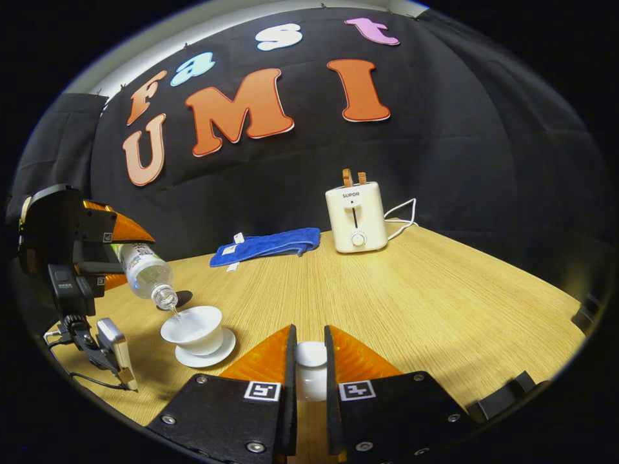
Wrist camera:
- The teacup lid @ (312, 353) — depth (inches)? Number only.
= 4.1
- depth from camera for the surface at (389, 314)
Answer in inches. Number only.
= 8.8
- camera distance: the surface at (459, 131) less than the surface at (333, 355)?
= No.
